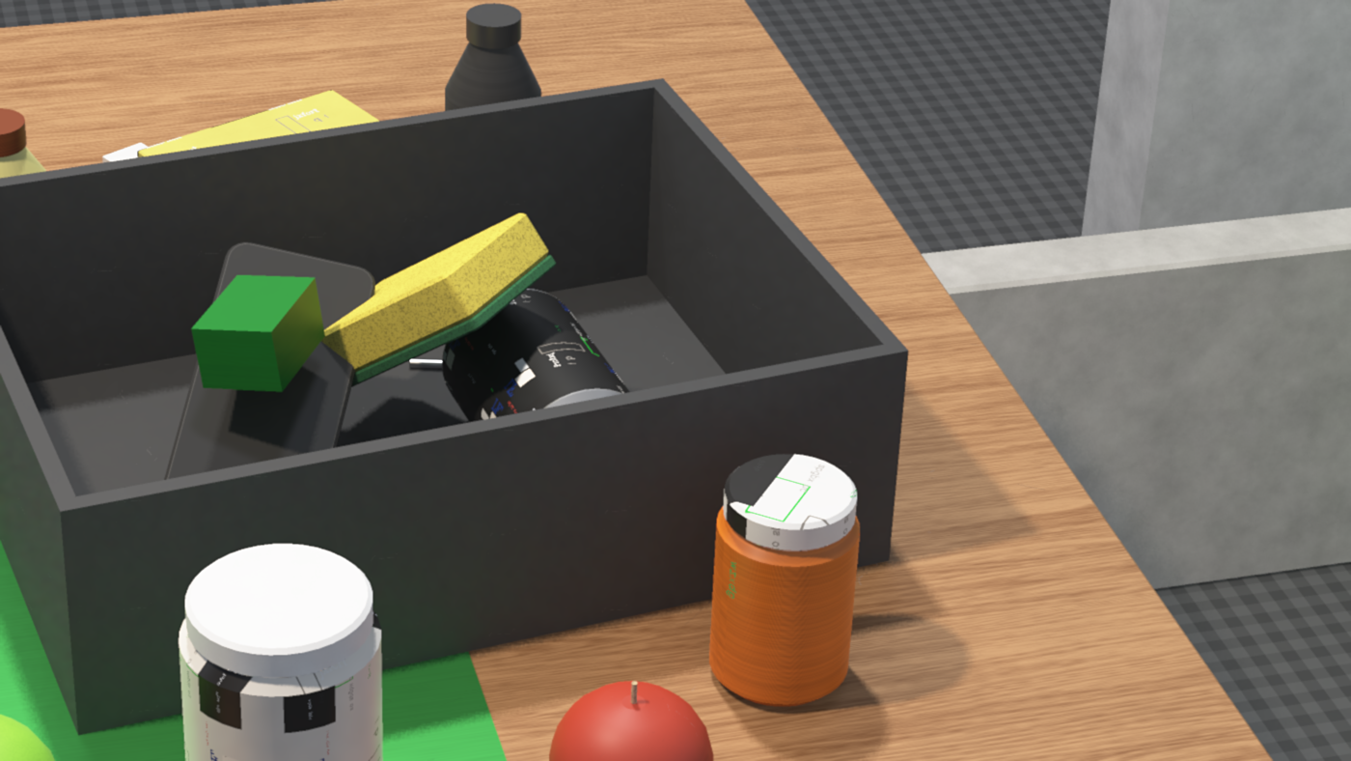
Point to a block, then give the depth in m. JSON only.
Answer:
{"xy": [259, 332], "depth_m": 1.446}

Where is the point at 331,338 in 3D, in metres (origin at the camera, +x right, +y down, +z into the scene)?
(-0.170, -0.021, 1.518)

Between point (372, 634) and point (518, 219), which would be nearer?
point (372, 634)

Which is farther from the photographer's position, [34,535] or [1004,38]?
[1004,38]

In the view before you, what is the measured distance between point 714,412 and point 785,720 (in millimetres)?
144

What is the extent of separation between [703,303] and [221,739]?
495 millimetres

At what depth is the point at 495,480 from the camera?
1379mm

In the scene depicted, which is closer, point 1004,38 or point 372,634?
point 372,634

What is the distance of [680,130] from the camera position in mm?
1633

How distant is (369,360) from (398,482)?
0.165 meters

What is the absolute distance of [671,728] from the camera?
1286 millimetres

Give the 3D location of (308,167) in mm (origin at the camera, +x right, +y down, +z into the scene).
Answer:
(-191, -111, 1599)

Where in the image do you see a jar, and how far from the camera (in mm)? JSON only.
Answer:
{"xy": [281, 659], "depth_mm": 1208}

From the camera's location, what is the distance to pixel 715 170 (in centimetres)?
159.7

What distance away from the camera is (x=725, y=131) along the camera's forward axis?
1881 mm

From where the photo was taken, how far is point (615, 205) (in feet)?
5.537

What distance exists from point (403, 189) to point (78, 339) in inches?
7.37

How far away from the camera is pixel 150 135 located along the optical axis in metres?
1.847

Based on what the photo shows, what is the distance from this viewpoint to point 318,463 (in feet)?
4.384
